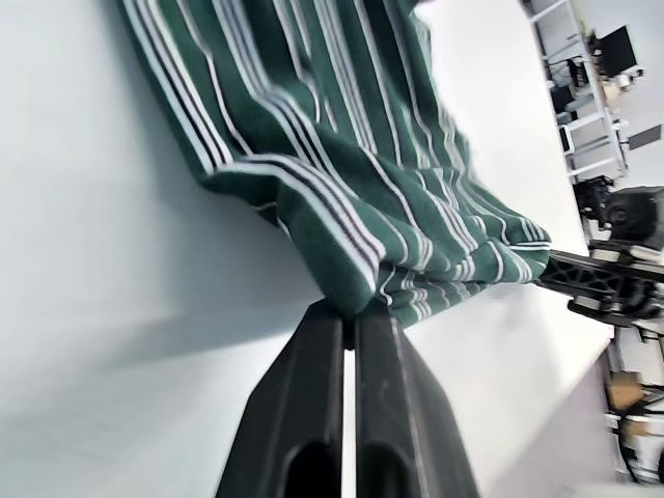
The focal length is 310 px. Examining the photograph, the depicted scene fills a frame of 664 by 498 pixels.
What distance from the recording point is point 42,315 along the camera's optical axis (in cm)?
8.2

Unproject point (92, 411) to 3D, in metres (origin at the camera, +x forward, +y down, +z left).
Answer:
(0.085, 0.039, 0.067)

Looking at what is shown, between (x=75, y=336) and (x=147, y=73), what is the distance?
88 millimetres

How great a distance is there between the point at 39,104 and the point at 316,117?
0.097 m

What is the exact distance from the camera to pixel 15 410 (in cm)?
7.5

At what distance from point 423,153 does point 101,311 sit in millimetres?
200

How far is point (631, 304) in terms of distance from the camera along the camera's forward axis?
0.244 metres

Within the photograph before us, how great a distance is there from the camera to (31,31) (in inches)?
3.43

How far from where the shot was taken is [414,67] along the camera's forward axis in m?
0.204

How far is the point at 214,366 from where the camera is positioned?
0.108 metres

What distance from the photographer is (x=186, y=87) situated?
110 millimetres

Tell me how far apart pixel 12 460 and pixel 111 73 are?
0.114 meters

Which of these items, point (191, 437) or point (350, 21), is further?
point (350, 21)

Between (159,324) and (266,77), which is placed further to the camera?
(266,77)

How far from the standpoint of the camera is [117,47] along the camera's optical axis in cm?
10.4

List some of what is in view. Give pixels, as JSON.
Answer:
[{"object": "T-shirt", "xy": [353, 198]}]

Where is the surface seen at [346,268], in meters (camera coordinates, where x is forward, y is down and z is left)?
(0.081, 0.000, -0.002)

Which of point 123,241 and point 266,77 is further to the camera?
point 266,77
